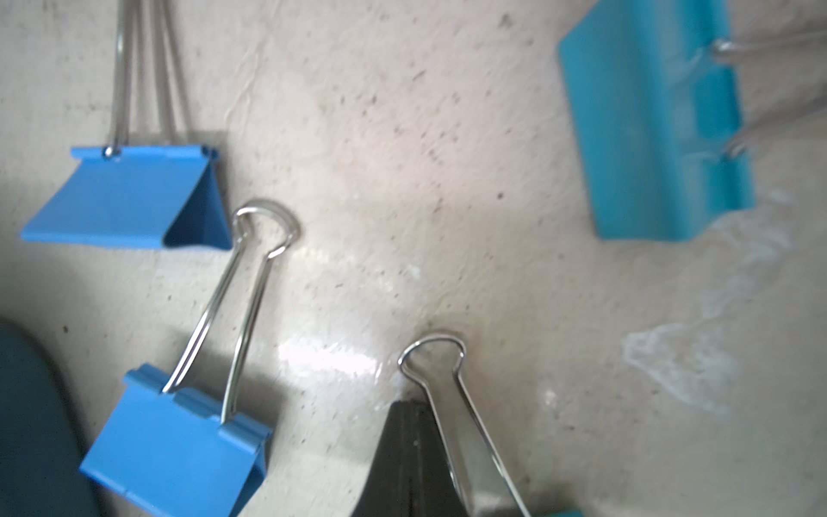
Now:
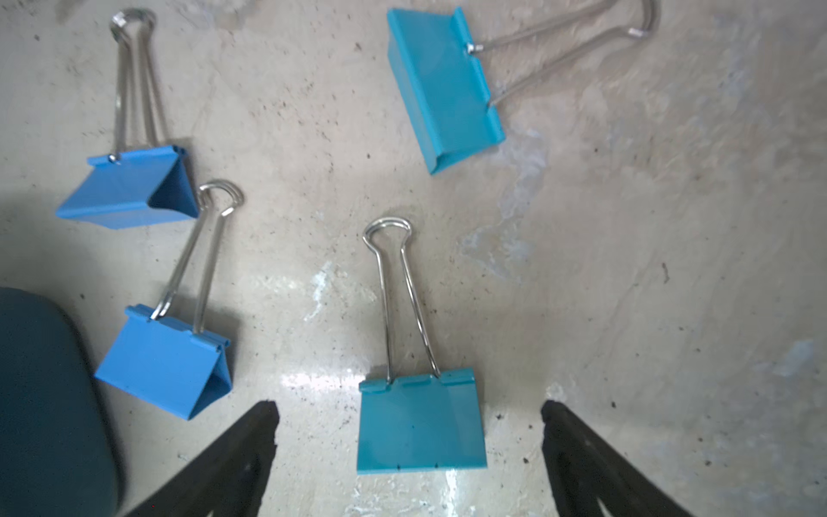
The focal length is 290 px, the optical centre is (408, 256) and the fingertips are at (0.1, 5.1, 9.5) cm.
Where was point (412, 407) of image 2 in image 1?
out of view
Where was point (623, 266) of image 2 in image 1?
out of view
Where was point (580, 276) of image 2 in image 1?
[809, 415]
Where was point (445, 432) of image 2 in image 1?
out of view
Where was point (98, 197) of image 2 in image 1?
[87, 212]
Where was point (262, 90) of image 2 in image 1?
[341, 73]
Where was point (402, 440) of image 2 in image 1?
out of view
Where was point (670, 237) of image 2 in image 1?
out of view
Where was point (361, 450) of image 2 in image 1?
out of view
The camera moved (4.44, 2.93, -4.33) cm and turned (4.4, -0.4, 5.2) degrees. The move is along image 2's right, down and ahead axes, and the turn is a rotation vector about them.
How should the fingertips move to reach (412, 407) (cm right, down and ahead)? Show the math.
Same point in image 1: out of view, so can't triangulate
Depth by eye ≈ 12.2 cm
Right of the camera ≈ 0.2 cm
Down from the camera ≈ 5.9 cm
From the fingertips = (right, down, depth) - fingertips = (0.2, 5.9, 12.2) - (0.1, 5.1, 9.5) = (0.1, 0.8, 2.7) cm
If I closed now, would that point be between the fingertips? no
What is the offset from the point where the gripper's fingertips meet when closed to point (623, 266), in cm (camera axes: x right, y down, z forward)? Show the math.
Same point in image 1: out of view, so can't triangulate
Depth by eye ≈ 11.6 cm
Right of the camera = (x - centre x) * depth / focal length = (623 - 408) * 11.6 / 290 = 8.6 cm
Down from the camera = (y - centre y) * depth / focal length = (266 - 256) * 11.6 / 290 = 0.4 cm
From the fingertips = (right, down, depth) - fingertips = (8.6, 0.4, 11.6) - (0.1, 5.1, 9.5) = (8.5, -4.7, 2.1) cm
If I closed now, would that point be between the fingertips? no
